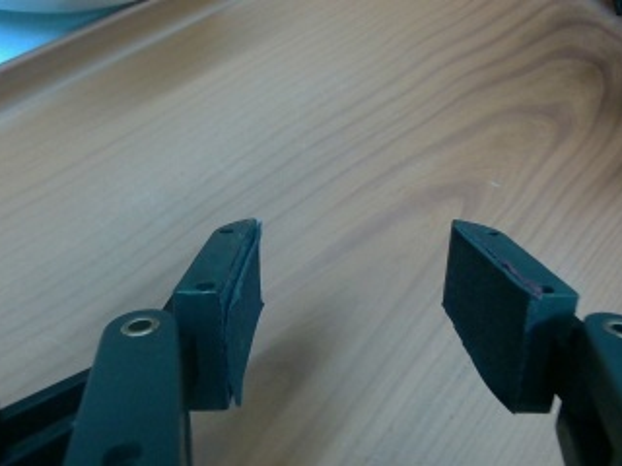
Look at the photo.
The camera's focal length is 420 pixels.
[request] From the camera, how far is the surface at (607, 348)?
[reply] 0.062 meters
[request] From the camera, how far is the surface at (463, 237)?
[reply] 0.093 meters
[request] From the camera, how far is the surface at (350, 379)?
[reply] 0.140 meters
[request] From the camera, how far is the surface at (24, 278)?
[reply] 0.133 meters
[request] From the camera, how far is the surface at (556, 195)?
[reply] 0.185 meters
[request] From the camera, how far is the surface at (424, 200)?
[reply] 0.172 meters
